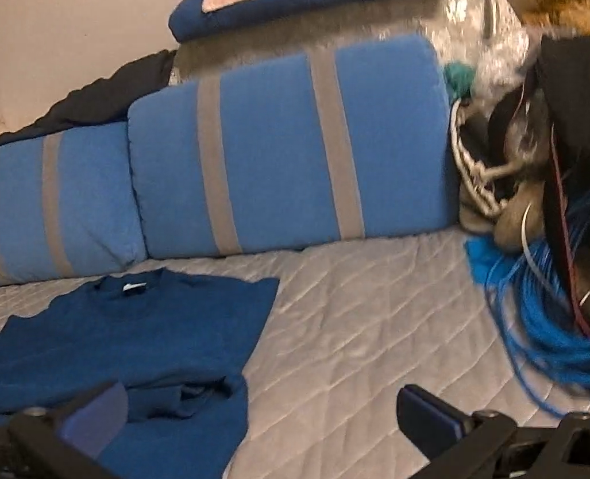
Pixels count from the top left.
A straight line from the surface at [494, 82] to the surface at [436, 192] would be 206 millimeters long.
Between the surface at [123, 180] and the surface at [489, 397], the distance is 739 millimeters.
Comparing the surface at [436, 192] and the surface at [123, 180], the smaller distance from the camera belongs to the surface at [436, 192].
